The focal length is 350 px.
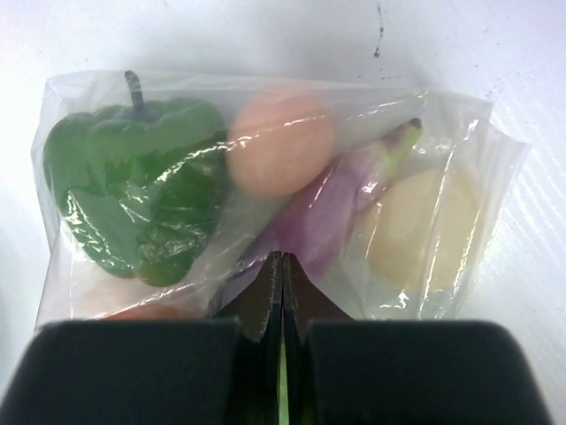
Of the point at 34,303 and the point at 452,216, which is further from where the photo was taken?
the point at 34,303

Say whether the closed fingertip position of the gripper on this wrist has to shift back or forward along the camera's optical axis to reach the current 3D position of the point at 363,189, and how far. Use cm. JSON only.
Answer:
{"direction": "forward", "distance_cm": 2.4}

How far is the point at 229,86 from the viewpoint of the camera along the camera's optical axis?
183 millimetres

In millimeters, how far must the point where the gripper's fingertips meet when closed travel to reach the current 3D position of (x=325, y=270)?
40

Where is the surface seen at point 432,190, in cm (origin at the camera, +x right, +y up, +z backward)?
(7.3, 1.3, -17.3)

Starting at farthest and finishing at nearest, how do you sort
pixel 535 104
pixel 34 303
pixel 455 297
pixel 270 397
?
pixel 34 303
pixel 455 297
pixel 535 104
pixel 270 397

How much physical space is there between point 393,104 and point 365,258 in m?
0.078

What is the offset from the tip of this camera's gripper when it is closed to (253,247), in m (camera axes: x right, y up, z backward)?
(-0.015, 0.003, -0.029)

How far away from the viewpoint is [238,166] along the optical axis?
15.5 cm

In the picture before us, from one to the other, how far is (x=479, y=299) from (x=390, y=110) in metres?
0.108

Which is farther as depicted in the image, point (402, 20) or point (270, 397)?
point (402, 20)

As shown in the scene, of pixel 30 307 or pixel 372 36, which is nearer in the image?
pixel 372 36

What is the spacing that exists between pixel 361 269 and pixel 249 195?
72mm

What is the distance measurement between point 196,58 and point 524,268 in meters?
0.202

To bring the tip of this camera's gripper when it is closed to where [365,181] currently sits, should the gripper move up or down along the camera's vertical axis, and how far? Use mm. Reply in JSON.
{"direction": "up", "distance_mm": 36}

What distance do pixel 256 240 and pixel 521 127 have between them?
0.136 meters

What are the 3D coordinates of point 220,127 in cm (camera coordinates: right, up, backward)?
(-2.9, 4.0, -15.5)

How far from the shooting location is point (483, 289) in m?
0.178

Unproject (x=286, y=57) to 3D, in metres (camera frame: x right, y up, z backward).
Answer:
(0.000, 0.080, -0.175)

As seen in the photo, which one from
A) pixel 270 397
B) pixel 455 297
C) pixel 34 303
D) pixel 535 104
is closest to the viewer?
pixel 270 397

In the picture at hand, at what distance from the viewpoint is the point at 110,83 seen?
0.626 ft

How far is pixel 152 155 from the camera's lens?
142mm

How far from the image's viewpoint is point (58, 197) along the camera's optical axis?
149 millimetres

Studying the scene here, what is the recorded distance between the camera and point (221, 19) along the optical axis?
17.9cm

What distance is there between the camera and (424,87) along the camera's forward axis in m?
0.164

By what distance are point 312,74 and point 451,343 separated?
164 mm

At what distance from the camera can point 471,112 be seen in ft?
0.530
